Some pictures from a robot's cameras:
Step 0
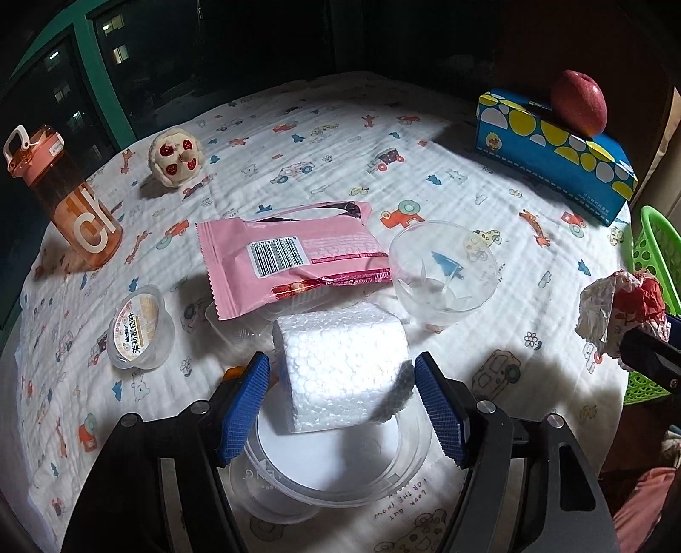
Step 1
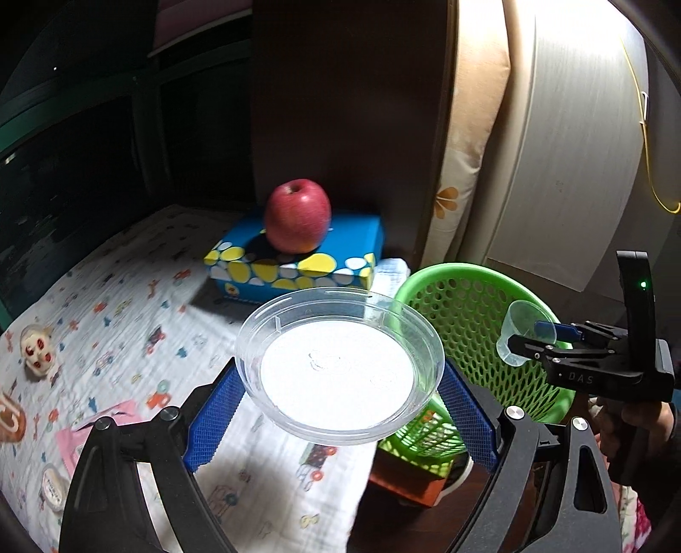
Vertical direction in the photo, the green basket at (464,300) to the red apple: up.
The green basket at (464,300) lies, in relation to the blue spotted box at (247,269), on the right side of it in the image.
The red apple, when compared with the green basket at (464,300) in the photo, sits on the left.
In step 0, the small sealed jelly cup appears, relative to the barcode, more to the left.
